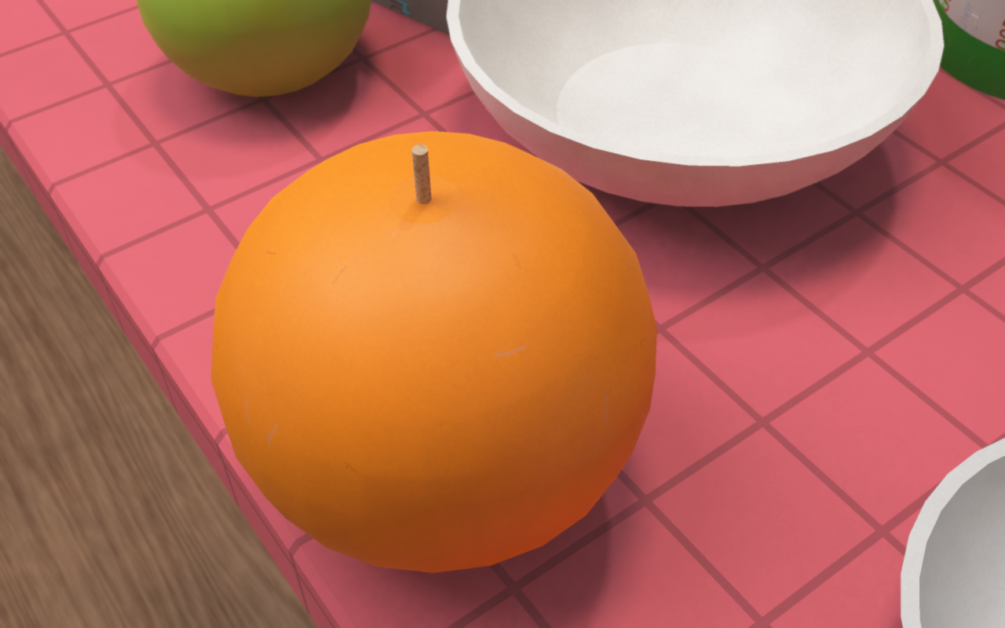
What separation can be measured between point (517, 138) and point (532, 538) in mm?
113

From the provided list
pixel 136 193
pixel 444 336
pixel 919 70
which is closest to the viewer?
pixel 444 336

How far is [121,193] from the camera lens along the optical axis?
0.955 ft

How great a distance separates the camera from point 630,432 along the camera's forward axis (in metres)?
0.188

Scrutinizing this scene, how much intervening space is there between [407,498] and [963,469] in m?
0.103

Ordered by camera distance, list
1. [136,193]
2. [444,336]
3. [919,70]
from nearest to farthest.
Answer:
[444,336]
[919,70]
[136,193]

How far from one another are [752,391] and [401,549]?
0.099 meters

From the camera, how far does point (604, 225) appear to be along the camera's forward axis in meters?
0.189

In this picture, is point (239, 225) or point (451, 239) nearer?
point (451, 239)

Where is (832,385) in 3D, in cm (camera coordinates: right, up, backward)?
(7.4, -1.6, -24.6)

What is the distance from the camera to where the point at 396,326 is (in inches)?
6.53

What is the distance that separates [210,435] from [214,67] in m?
0.105

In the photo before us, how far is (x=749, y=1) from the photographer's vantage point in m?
0.325

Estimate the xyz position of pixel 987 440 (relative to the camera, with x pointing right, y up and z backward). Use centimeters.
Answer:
(10.4, -2.7, -23.5)

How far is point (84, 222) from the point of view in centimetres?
28.4

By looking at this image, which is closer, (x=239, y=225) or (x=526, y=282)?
(x=526, y=282)

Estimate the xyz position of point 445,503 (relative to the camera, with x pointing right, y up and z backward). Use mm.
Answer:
(-9, -30, -172)

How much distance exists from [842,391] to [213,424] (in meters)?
0.139

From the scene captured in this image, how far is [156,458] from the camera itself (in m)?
1.314

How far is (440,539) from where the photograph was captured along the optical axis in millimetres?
178

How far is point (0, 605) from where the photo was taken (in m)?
1.187

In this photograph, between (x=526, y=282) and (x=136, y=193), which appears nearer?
(x=526, y=282)
